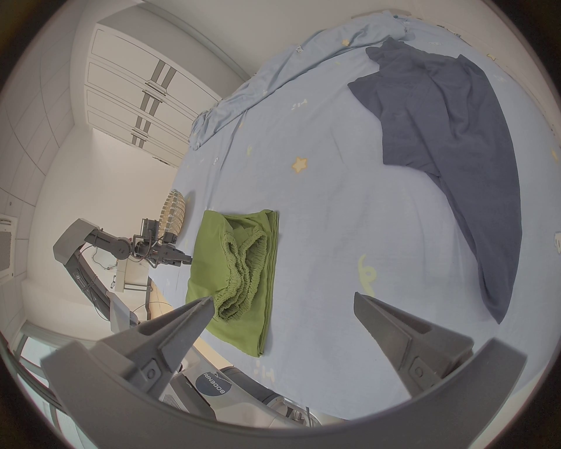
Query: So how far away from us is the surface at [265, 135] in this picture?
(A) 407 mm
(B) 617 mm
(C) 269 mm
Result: A
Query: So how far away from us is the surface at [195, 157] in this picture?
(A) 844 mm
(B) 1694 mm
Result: A
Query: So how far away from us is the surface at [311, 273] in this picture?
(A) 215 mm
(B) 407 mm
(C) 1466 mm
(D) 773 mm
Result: A
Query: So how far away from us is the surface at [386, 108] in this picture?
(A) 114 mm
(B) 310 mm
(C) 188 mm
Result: C
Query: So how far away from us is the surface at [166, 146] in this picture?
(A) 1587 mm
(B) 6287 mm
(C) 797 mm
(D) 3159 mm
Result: A
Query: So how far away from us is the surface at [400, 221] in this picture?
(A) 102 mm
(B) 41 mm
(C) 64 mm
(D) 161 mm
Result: D
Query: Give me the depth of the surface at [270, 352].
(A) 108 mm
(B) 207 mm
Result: B
